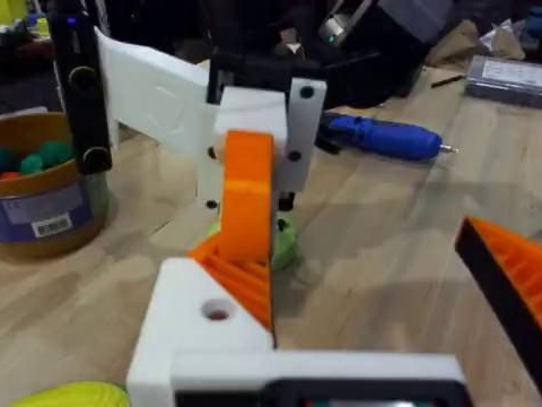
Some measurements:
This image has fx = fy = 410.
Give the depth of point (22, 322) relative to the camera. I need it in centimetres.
Roughly 34.8 centimetres.
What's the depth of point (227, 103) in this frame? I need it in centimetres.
Roughly 19.6 centimetres.
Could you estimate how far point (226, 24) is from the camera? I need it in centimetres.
Roughly 28.3 centimetres.
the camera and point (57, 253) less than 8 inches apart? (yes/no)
No.
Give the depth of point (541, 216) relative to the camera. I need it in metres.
Roughly 0.479 metres.
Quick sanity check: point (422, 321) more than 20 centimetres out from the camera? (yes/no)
Yes.
